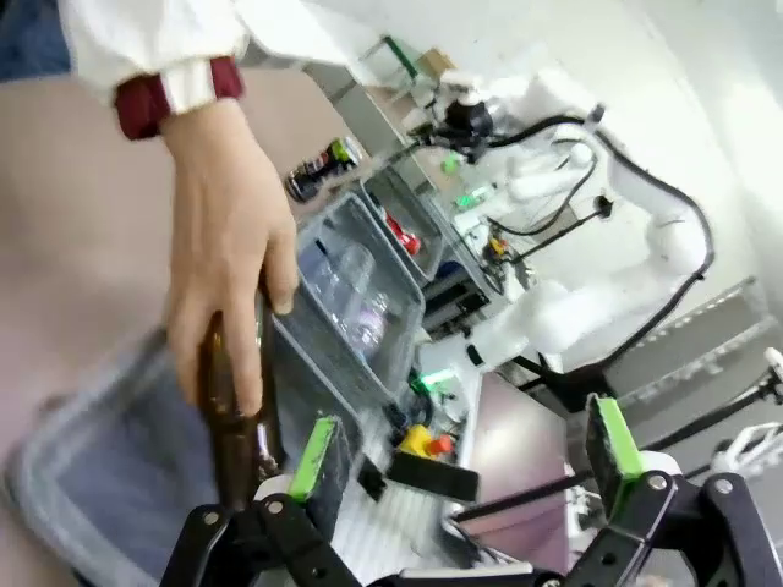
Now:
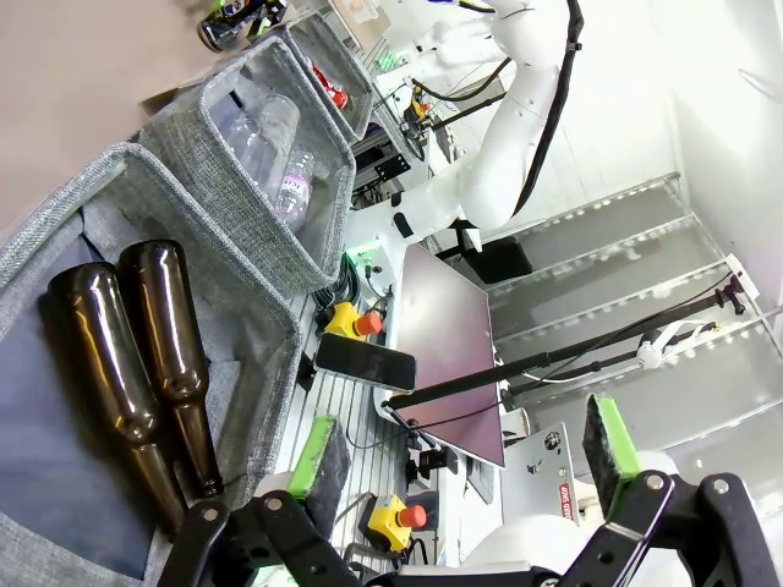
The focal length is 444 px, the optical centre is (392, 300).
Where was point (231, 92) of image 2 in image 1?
[317, 240]
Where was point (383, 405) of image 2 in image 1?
[449, 519]
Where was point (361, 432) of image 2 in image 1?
[428, 545]
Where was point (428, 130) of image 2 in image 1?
[507, 265]
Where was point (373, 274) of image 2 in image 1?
[448, 401]
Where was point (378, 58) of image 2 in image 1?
[455, 198]
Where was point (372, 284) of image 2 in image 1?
[447, 410]
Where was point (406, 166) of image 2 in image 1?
[486, 301]
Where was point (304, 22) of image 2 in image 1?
[379, 175]
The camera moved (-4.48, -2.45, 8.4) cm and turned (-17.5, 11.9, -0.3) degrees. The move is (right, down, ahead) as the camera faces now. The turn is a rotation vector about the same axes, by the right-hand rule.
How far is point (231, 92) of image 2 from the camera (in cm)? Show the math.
Match in image 1: (317, 240)
Lens distortion: too large to triangulate
Depth: about 51.7 cm
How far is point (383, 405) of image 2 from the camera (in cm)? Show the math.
Match in image 1: (449, 519)
Lens distortion: too large to triangulate
Depth: about 73.7 cm
